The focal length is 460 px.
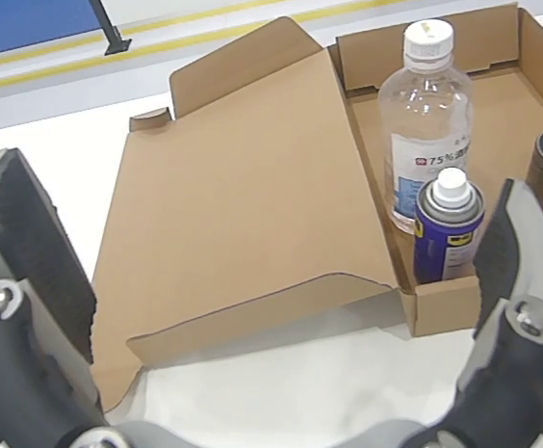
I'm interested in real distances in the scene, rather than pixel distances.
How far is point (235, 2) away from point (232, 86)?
2.082 m

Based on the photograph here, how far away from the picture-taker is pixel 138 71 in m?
2.176

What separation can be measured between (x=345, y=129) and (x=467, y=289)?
0.572 ft

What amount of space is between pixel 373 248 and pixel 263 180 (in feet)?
0.441

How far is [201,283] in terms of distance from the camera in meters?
0.387

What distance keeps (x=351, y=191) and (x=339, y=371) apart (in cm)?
13.4

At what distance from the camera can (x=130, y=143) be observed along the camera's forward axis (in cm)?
55.7

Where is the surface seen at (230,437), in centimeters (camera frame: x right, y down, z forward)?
(-2.9, 14.7, 34.1)

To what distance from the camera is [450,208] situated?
0.297m

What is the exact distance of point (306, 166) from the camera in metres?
0.408

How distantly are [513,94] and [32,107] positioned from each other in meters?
2.239

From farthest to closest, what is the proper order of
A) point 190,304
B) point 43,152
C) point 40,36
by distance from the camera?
point 40,36 → point 43,152 → point 190,304

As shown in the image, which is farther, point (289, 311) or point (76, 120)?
point (76, 120)

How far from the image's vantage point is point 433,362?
345mm

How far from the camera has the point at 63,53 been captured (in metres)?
2.457

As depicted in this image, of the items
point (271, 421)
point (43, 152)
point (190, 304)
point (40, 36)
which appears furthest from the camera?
point (40, 36)

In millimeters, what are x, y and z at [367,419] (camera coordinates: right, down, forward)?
(65, 131, 331)

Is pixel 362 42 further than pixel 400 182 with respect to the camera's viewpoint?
Yes

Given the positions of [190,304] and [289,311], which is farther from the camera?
[190,304]

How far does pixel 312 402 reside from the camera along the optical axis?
1.133 feet

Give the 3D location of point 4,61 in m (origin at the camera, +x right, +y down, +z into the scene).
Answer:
(-1.544, -0.925, 2.496)

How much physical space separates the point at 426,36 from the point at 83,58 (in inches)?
98.15

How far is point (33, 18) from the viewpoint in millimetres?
2303
